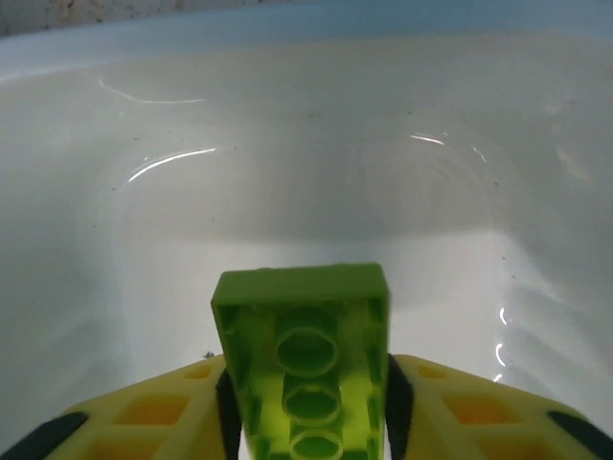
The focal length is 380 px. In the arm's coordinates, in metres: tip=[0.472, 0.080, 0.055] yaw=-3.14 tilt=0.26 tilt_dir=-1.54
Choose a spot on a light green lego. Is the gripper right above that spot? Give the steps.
Light green lego: pixel (303, 331)
Spot straight below the gripper: (313, 373)
Error right in the picture ≈ -0.001 m
Error up in the picture ≈ 0.019 m
Picture right, in the arm's axes = (cos(yaw), sin(yaw)) = (cos(-3.14), sin(-3.14)) = (-1.000, -0.002)
Picture up, in the arm's axes = (-sin(yaw), cos(yaw)) = (0.002, -1.000)
Move = error right × picture right + error up × picture up = -0.001 × (-1.000, -0.002) + 0.019 × (0.002, -1.000) = (0.001, -0.019) m
Target = tip + move = (0.472, 0.080) + (0.001, -0.019) = (0.473, 0.061) m
Length of the move = √(0.001² + (-0.019)²) = 0.019 m
Lined up (within 0.02 m)? 0.019 < 0.02, so yes
